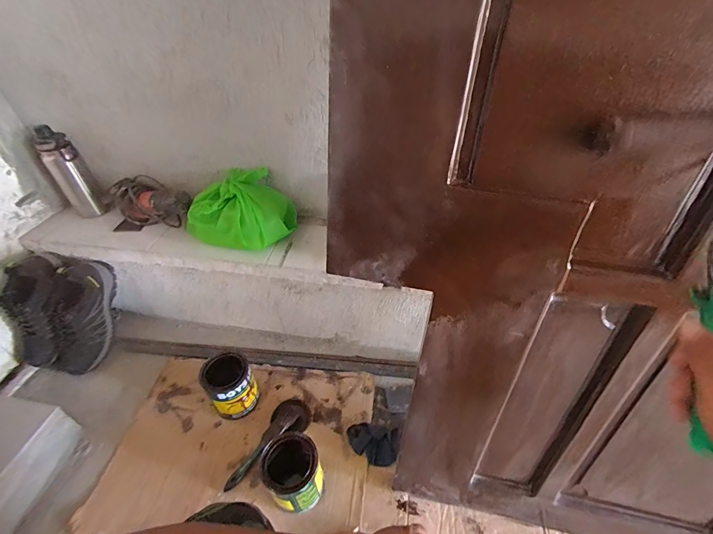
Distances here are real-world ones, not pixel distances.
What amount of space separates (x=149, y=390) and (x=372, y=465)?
1.978ft

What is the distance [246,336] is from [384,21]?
2.940ft

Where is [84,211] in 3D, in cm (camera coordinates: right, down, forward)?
(-76.9, -15.8, 99.7)

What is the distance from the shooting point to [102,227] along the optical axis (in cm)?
93.9

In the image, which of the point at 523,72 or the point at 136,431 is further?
the point at 136,431

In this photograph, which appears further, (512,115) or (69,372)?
(69,372)

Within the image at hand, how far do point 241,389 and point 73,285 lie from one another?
500mm

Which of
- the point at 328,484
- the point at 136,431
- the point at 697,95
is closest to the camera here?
the point at 697,95

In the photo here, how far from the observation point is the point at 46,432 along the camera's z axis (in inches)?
28.86

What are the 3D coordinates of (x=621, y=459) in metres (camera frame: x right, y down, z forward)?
(0.412, 0.300, 0.549)

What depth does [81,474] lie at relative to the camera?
773 mm

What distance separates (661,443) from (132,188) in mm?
1163

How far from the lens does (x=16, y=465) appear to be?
66.6 centimetres

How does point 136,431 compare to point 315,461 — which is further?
point 136,431

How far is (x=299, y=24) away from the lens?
0.66m

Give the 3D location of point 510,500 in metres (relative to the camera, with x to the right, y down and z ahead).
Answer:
(0.286, 0.434, 0.655)

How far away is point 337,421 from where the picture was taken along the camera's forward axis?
0.83 metres

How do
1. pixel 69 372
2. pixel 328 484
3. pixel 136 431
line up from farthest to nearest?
pixel 69 372
pixel 136 431
pixel 328 484

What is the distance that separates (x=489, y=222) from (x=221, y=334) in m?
0.93

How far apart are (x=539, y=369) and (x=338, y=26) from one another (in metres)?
0.47

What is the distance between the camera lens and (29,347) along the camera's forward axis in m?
0.90

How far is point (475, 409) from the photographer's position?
53.3 centimetres

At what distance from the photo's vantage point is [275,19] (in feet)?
2.19
